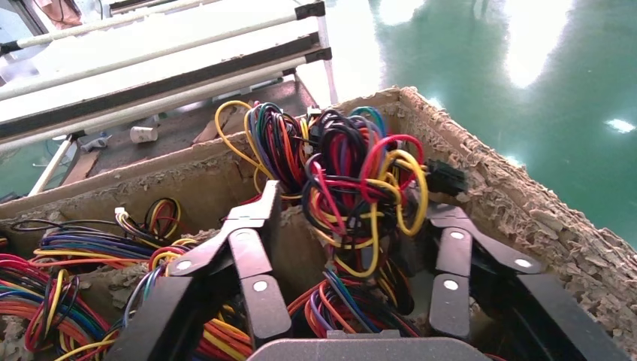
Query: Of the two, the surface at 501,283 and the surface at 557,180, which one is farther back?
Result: the surface at 557,180
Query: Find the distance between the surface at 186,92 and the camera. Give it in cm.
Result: 83.2cm
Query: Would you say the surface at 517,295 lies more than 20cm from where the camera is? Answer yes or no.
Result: no
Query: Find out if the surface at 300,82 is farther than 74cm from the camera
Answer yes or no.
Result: yes
